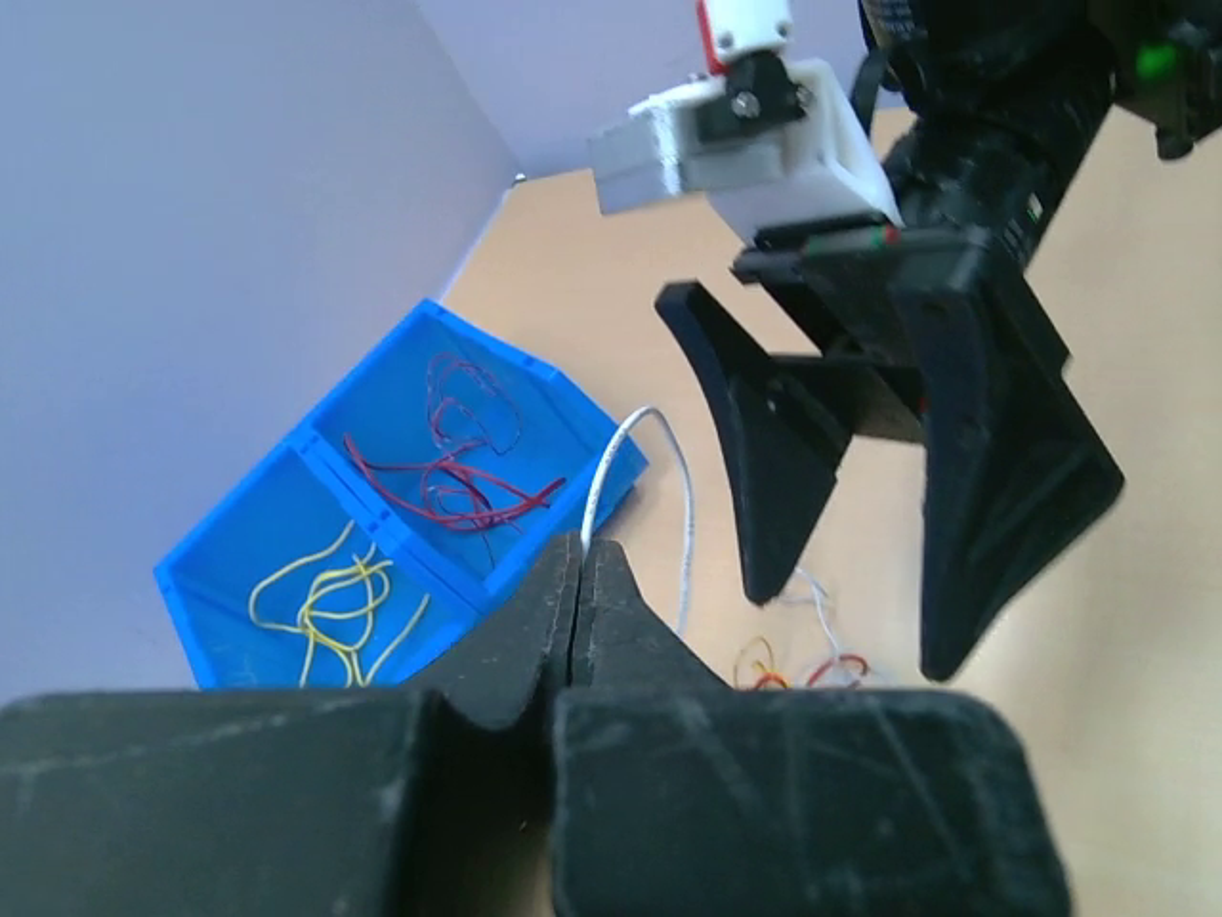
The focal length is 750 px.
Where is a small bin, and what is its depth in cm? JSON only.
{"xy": [531, 457], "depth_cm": 61.5}
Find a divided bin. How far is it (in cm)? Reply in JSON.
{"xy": [294, 505], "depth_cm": 60.6}
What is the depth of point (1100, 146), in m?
0.539
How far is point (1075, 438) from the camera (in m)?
0.202
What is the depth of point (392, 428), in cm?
64.0
